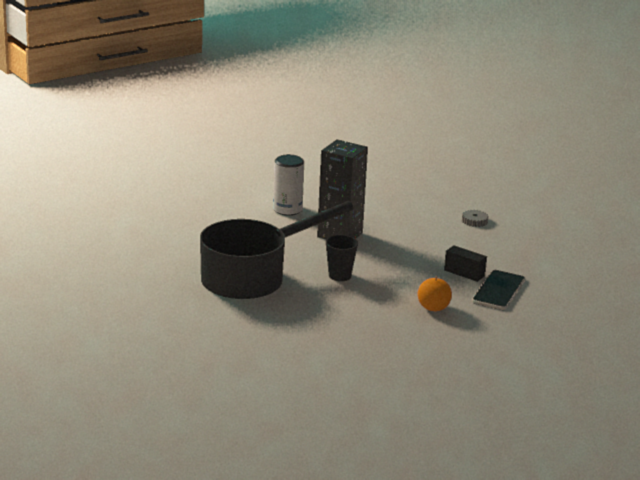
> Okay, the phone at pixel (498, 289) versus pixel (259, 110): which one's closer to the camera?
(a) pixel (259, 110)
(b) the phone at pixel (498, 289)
b
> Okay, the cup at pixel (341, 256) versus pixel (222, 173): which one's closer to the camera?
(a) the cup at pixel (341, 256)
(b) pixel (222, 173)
a
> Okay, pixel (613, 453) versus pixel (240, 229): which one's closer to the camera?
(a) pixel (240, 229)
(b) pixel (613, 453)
b
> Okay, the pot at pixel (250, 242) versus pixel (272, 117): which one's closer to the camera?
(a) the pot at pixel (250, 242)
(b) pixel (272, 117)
a
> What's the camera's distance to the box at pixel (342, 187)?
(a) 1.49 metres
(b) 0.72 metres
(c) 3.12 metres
c
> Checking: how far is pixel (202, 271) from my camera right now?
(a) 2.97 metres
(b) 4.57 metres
a
